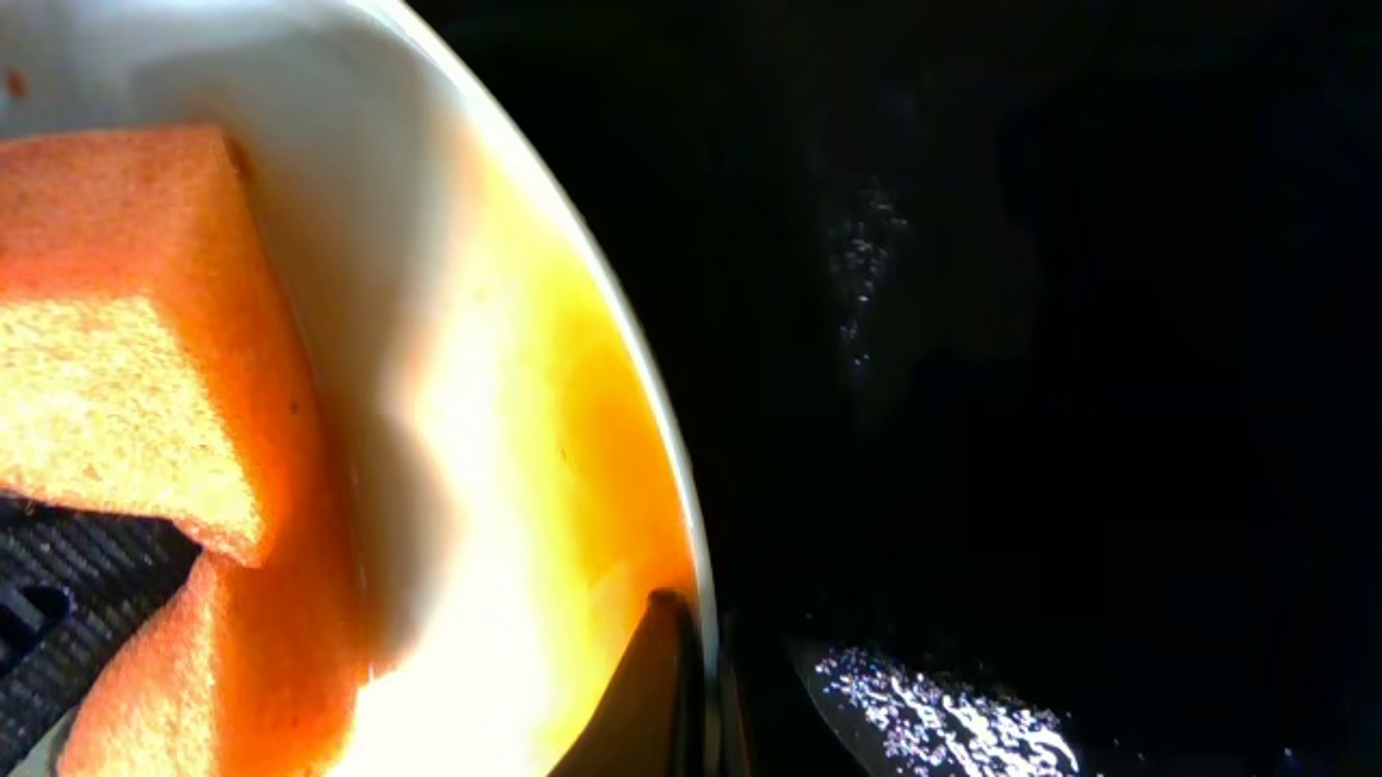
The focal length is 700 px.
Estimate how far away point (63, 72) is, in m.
0.094
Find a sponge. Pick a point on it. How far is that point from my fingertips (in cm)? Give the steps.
Where the fingertips would meet: at (683, 642), depth ≈ 9.5 cm
Sponge: at (160, 421), depth ≈ 7.6 cm
Ahead = object depth − fingertip depth = 7.6 − 9.5 = -1.9 cm
Right of the fingertips ≈ -5.7 cm
Down from the fingertips ≈ -3.1 cm
Distance = √(ahead² + right² + down²) = √((-1.9)² + (-5.7)² + (-3.1)²) = 6.8 cm
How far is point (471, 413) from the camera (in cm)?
9.6
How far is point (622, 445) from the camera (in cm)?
8.7
